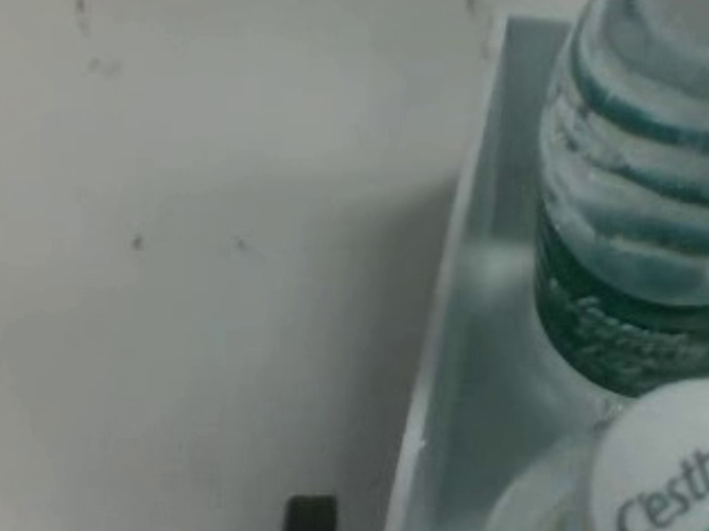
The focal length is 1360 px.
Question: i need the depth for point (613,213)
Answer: 25.4 centimetres

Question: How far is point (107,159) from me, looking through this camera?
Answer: 41.1 centimetres

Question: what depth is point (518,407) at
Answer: 36.3 centimetres

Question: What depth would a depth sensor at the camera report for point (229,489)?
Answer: 36.5 centimetres

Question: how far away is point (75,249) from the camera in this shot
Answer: 39.9 centimetres

